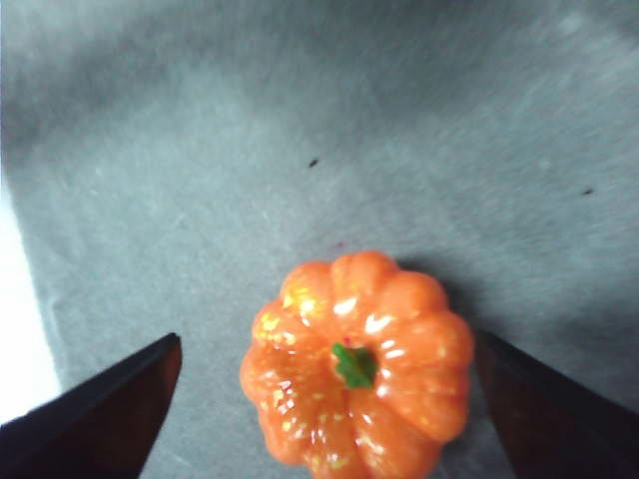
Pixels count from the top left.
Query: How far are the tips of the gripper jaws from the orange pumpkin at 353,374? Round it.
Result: 2 cm
